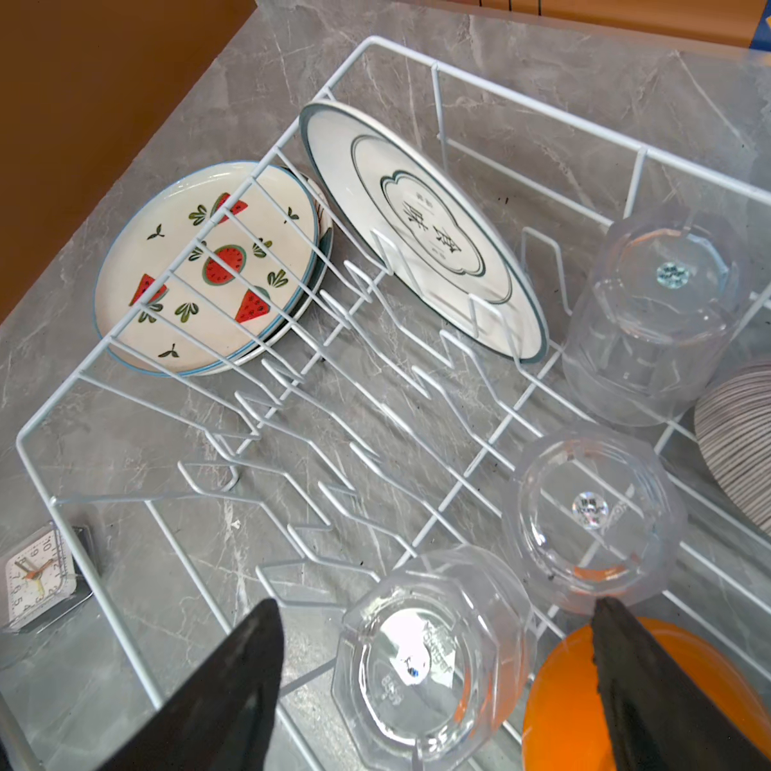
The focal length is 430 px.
Gripper direction (vertical, image) to get closer to the white plate seen at column 398, row 199: up.
The gripper is, relative to the white plate seen at column 398, row 199 in this image, on the right.
The vertical direction in the picture that takes the white plate seen at column 398, row 199 to the dish rack seen at column 436, row 367 is down.
